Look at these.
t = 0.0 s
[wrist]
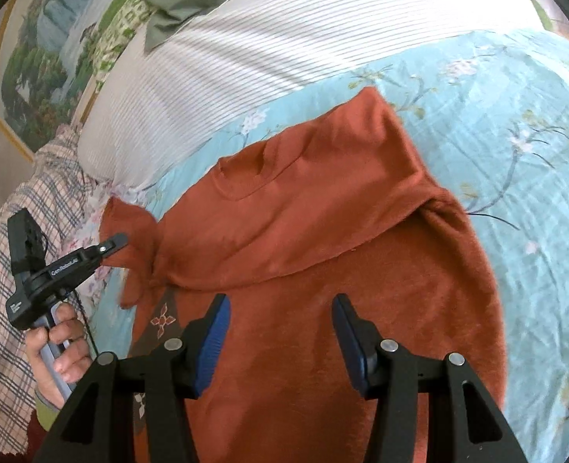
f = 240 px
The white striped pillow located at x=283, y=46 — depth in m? 0.354 m
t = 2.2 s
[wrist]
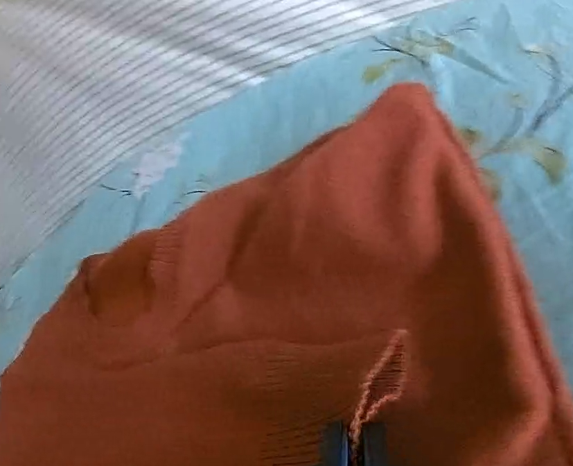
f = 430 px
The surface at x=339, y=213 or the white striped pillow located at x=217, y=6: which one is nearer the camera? the surface at x=339, y=213
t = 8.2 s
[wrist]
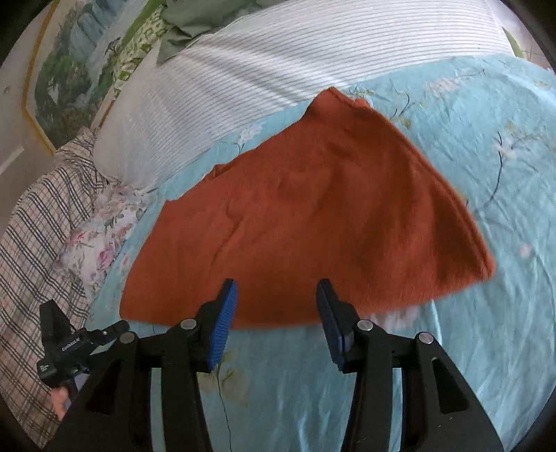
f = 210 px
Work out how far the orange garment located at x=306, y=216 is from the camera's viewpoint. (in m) 0.204 m
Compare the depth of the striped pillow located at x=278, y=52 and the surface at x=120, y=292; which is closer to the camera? the striped pillow located at x=278, y=52
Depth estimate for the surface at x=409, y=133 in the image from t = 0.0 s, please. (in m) 0.216 m
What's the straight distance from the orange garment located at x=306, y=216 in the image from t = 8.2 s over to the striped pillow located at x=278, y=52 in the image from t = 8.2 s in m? 0.365 m
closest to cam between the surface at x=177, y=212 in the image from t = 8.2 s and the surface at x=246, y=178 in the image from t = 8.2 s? the surface at x=246, y=178 in the image from t = 8.2 s
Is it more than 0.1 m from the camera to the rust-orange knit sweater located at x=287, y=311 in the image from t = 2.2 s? yes
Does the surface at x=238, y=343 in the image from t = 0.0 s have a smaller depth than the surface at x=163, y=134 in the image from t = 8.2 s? yes
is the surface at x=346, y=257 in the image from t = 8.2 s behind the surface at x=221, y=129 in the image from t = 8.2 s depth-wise no
